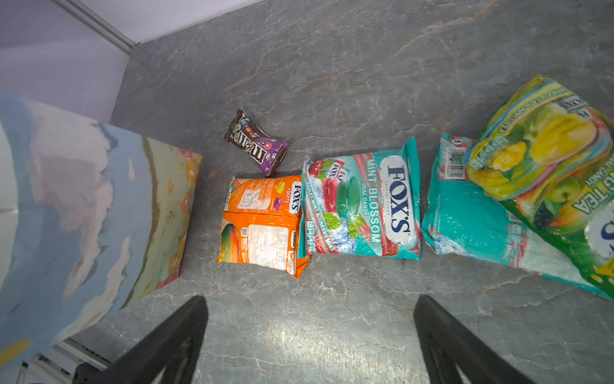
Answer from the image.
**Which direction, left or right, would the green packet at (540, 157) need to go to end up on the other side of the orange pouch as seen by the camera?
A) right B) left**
B)

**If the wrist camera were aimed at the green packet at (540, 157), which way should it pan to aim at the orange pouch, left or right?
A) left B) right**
A)

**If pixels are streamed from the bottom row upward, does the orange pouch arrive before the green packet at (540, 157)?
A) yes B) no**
A)

